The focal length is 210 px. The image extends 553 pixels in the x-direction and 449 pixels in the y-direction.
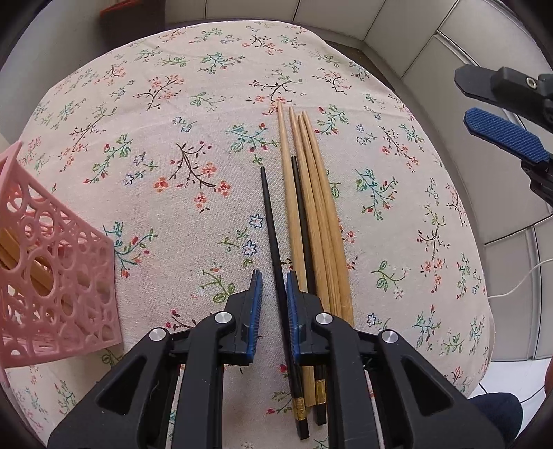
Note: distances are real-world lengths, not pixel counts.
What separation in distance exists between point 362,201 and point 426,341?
139mm

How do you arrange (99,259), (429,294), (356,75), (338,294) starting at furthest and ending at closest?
(356,75), (429,294), (338,294), (99,259)

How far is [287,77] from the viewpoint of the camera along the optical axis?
0.635ft

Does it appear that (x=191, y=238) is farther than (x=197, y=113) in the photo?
No

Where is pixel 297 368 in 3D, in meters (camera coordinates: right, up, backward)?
(0.013, -0.087, -0.110)

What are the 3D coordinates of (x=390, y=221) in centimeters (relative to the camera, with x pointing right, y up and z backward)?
(9.3, 0.4, -15.8)

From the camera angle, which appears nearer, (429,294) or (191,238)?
(191,238)

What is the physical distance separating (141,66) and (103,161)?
0.478 ft

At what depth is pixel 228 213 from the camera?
0.135 metres

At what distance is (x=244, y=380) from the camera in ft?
0.341

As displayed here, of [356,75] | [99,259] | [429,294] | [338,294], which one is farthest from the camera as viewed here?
[356,75]

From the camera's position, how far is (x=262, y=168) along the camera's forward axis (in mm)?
150

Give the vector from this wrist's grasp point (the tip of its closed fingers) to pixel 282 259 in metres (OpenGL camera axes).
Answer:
(0.004, 0.014, -0.002)

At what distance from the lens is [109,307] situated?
8.9 centimetres

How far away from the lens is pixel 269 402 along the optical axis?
10.1 cm

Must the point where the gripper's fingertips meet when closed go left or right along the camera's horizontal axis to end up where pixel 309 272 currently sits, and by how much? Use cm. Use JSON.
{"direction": "right", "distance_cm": 2.1}

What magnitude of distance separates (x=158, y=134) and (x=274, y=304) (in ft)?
0.510

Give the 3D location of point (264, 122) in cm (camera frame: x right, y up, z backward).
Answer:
(-1.0, 8.7, -16.4)

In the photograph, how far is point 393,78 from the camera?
2.279 ft

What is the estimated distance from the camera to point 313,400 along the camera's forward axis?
0.329 feet

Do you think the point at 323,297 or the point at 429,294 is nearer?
the point at 323,297

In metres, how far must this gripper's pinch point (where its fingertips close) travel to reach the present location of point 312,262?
0.026

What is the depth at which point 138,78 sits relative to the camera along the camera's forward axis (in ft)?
0.515

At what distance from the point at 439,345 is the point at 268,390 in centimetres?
16.1

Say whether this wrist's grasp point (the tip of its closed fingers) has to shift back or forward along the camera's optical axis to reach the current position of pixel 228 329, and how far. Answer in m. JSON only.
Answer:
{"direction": "back", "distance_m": 0.059}

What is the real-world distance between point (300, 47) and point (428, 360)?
0.401 meters

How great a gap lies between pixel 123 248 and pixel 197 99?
143 millimetres
